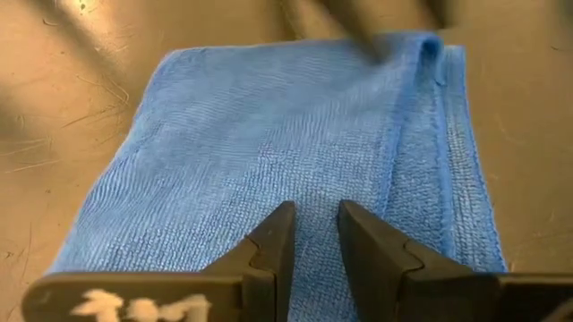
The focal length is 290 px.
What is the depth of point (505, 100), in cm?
11.9
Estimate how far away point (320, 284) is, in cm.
10.1
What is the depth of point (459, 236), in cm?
9.8
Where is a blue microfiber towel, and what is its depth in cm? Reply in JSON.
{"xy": [273, 123], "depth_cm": 13.2}
